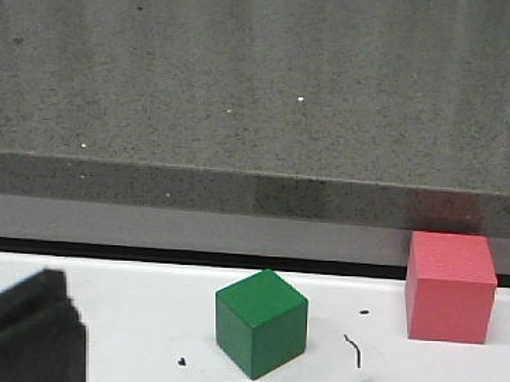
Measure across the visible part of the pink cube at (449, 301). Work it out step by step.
Real span ~ 8.1 cm
Edges: (447, 339), (455, 234)
Apparent span = sqrt((455 - 447)**2 + (339 - 234)**2) = 105 px
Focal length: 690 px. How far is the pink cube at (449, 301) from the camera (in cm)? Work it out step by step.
Distance from the camera = focal length * real span / apparent span = 690 * 8.1 / 105 = 53.2 cm
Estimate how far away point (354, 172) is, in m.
0.557
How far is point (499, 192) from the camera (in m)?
0.548
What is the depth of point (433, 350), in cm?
52.0
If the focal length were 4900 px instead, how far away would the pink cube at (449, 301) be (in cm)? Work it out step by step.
Distance from the camera = focal length * real span / apparent span = 4900 * 8.1 / 105 = 378.0 cm
